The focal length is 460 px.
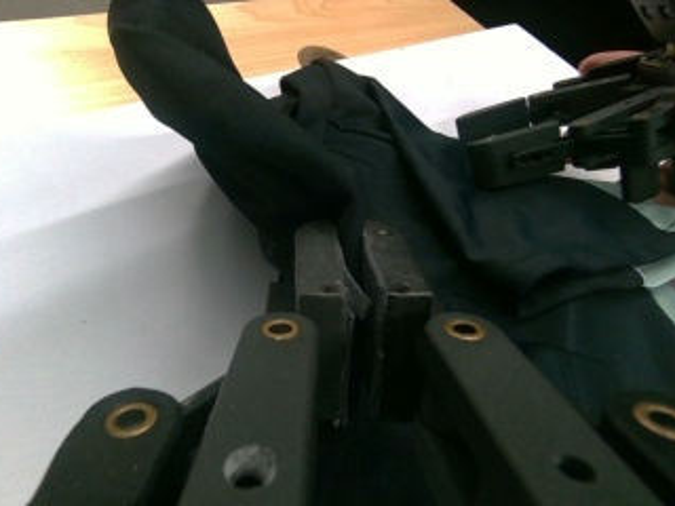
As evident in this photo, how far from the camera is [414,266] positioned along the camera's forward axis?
0.300ft

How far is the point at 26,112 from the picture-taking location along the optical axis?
0.20m

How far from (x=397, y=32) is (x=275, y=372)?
40.6cm

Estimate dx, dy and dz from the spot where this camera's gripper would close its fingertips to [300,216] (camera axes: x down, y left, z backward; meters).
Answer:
(-0.012, 0.010, -0.010)

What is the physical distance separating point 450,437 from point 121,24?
4.18 inches

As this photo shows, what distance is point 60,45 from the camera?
23.8cm

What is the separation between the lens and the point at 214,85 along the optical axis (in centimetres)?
10.1

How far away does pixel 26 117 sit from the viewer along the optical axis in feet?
0.66

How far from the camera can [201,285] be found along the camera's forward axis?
0.17m

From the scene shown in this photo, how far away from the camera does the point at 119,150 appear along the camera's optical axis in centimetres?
18.7

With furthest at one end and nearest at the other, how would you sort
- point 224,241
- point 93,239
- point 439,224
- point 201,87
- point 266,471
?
point 439,224
point 224,241
point 93,239
point 201,87
point 266,471

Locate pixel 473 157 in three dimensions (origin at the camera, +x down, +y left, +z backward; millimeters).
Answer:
(-45, -63, -220)

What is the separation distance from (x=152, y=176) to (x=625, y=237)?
19.6 cm

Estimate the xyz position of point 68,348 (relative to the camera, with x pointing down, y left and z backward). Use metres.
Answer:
(0.030, 0.083, -0.134)

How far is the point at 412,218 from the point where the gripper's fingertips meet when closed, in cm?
10.4

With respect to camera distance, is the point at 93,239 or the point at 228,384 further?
the point at 93,239

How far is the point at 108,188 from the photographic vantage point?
17.3cm

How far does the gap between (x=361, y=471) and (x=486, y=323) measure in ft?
0.19

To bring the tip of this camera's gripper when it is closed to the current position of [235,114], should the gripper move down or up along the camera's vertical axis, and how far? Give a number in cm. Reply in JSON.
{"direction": "up", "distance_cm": 3.4}

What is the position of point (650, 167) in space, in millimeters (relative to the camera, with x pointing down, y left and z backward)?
(-36, -132, -205)

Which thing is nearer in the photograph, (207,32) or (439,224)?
(207,32)

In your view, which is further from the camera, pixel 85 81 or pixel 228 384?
pixel 85 81

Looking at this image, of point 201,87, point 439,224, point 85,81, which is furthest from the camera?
point 85,81

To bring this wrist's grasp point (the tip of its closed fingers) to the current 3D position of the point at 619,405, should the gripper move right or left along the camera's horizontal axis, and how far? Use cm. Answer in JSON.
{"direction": "right", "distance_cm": 3.6}

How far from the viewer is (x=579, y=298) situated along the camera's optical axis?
18.7cm

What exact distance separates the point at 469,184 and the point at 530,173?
2.6cm

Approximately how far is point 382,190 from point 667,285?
0.480 feet
